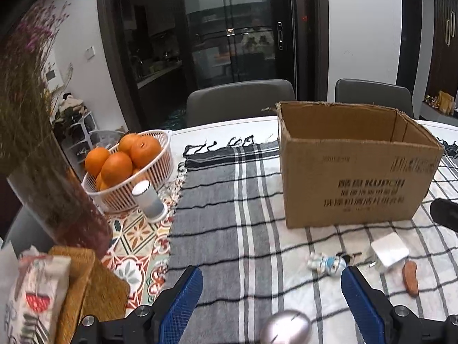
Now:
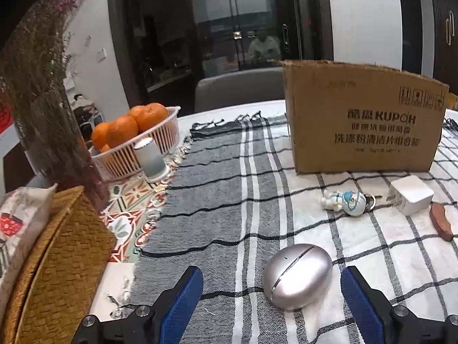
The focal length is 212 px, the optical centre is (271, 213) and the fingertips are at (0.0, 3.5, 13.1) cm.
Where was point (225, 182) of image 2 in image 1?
[223, 233]
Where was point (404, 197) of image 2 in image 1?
[380, 259]
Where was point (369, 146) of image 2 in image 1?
[356, 206]
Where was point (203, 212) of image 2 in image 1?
[206, 267]
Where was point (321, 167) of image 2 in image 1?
[309, 222]
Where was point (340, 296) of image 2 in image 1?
out of view
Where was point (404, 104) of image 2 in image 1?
[395, 172]
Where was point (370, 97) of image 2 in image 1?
[362, 168]
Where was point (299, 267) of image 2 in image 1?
[287, 330]
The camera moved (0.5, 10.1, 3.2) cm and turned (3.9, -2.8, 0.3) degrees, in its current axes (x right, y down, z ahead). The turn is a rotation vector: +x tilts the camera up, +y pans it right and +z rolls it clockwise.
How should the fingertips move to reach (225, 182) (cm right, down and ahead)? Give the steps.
In image 1: (223, 233)
Lens distortion: small
With the camera's turn undone = (223, 233) rotated by (-3.9, 2.8, -0.3) degrees = (234, 248)
Shift in y = 248 − 182 = 66 px
Pixels from centre = 248 − 213 = 35 px
Depth = (focal length × move down − pixels from centre × move ahead) / shift = (212 × 10.1 − 35 × 3.2) / 66 = (2141.2 − 112) / 66 = 2029.2 / 66 = 30.7 cm
Right of the camera = (x − centre x) × depth / focal length = (225 − 271) × 30.7 / 212 = -6.7 cm
Down from the camera = (y − centre y) × depth / focal length = (182 − 213) × 30.7 / 212 = -4.5 cm
From the fingertips = (right, down, depth) − fingertips = (-6.7, -4.5, 30.7) − (0.0, 3.5, 13.1) = (-6.7, -8.0, 17.6) cm
If I closed now, would that point be between the fingertips? no
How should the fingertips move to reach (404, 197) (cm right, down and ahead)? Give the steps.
In image 1: (380, 259)
Lens distortion: too large to triangulate
Estimated depth ≈ 21.6 cm
Right of the camera ≈ 15.8 cm
Down from the camera ≈ -1.9 cm
From the fingertips = (right, down, depth) − fingertips = (15.8, -1.9, 21.6) − (0.0, 3.5, 13.1) = (15.8, -5.4, 8.5) cm
If I closed now, would that point be between the fingertips? no
